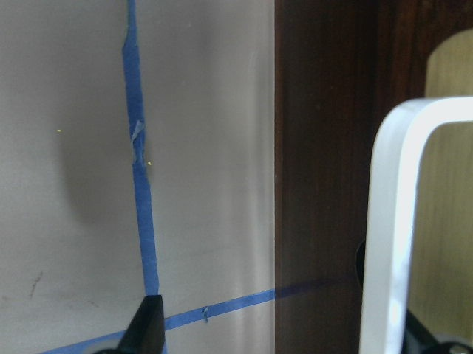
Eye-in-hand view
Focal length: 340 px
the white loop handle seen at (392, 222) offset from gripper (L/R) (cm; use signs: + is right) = +4.2
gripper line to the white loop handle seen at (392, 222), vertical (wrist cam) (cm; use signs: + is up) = +4.6
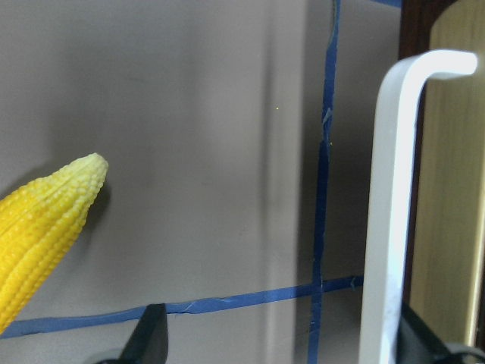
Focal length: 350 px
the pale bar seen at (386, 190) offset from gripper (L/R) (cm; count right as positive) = +3.7
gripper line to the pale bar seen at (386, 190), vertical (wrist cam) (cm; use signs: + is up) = +5.9
